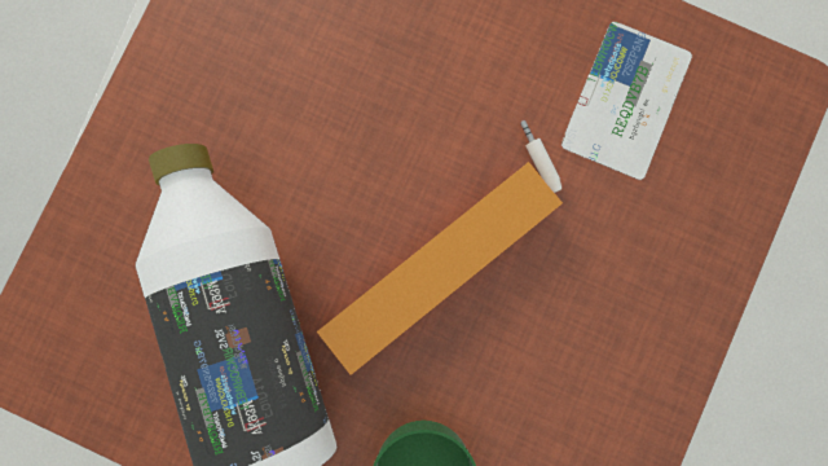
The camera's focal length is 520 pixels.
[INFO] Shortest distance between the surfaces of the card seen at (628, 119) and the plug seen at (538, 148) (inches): 0.5 in
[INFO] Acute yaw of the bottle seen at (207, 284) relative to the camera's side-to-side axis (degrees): 72°
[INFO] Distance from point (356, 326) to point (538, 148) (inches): 5.8 in
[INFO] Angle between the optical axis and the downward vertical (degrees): 4°
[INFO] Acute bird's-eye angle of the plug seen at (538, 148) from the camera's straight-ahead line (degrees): 27°
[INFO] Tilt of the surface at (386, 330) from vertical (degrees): 90°
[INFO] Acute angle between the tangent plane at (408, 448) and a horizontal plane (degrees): 0°
